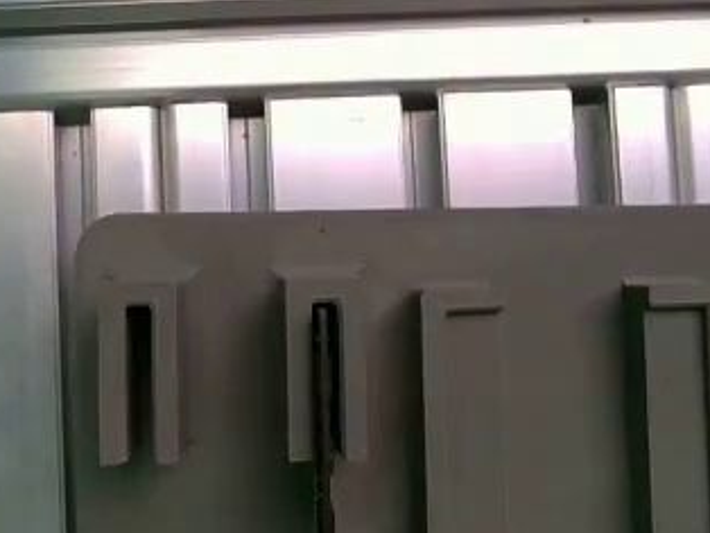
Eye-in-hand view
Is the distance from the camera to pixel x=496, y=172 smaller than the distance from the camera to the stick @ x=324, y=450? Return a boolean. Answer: false
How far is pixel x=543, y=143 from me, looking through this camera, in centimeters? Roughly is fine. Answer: roughly 21 cm
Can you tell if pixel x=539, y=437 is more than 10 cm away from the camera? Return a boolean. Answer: true
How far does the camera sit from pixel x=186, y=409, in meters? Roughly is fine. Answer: roughly 0.19 m
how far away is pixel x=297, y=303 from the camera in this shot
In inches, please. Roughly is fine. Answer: roughly 7 in
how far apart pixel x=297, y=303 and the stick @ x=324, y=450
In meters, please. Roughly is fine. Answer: roughly 0.03 m
